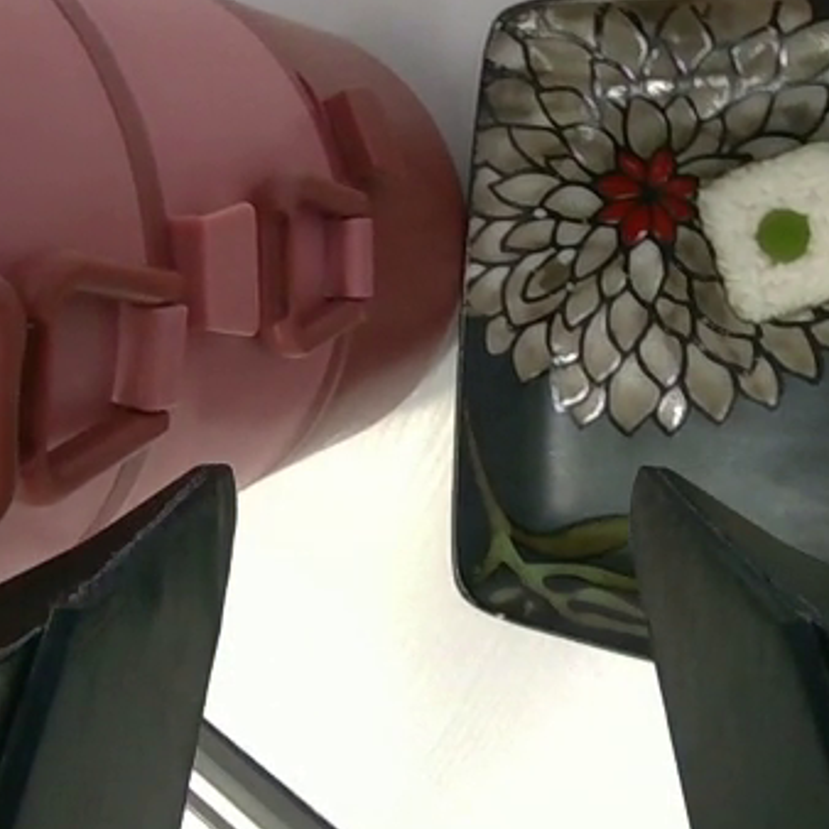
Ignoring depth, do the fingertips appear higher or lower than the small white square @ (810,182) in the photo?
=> lower
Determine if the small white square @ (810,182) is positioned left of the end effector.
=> no
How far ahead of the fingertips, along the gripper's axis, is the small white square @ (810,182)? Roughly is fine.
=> 11 centimetres
